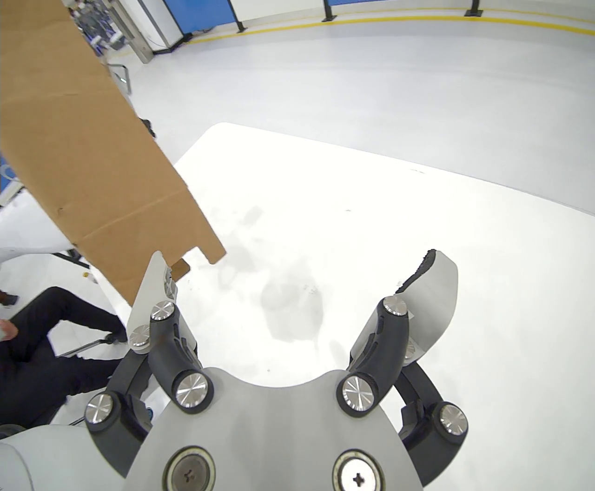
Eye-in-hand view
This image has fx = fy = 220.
In this picture, how far from the camera is the carton at pixel [89, 158]? Roughly is fine. Say it as you would aloud.
=> Fourteen centimetres
Can you tell me whether point [210, 130] or point [176, 348] is closer to the camera?
=> Point [176, 348]
Checking: how far is point [95, 208] from my camera right now? Roughly is fine. Say it as you would aloud.
=> Fifteen centimetres
What's the distance between the carton at pixel [89, 158] and the table at pixel [347, 195]? Roughly is fine. Say it as you would aloud.
=> Forty centimetres
Which one is more in the foreground, point [267, 12] or the table at pixel [347, 195]?
=> The table at pixel [347, 195]
Quick one: depth of point [134, 399]? Roughly is fine. Say it as you would aloud.
=> Eight centimetres
